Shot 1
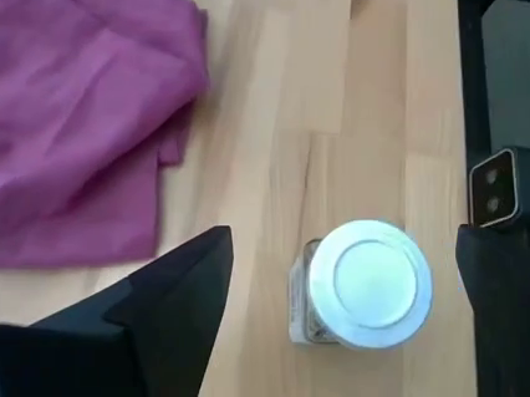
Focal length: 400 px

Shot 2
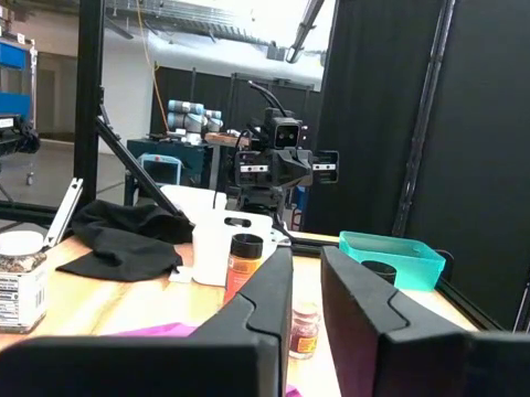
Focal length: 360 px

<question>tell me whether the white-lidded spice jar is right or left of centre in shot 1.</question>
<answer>right</answer>
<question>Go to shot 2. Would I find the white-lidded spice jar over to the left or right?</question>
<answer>left</answer>
